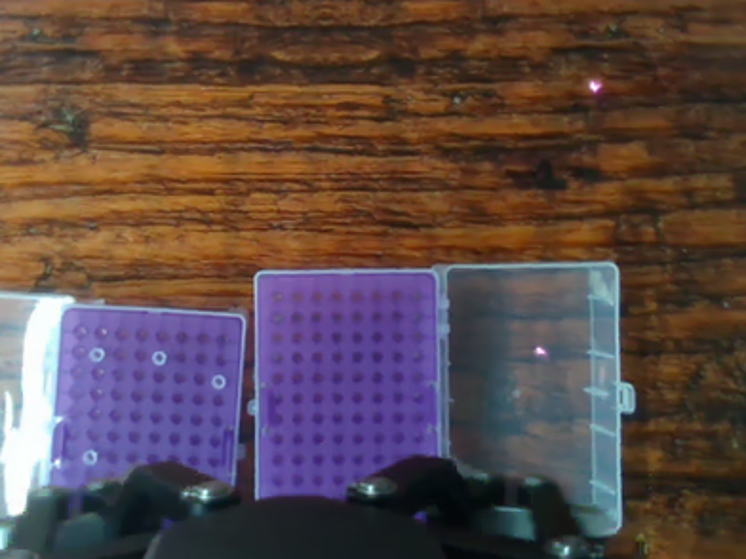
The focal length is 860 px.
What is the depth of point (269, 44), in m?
0.428
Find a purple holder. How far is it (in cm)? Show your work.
Position in the image: (349, 331)
Edge pixels: (255, 384), (438, 384)
Size in the image = 438 - 255 = 183 px
True size ≈ 8.1 cm
Depth = focal length · true size / size in the image = 860 · 8.1 / 183 = 38.1 cm
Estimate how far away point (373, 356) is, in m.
0.381
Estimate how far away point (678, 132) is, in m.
0.429
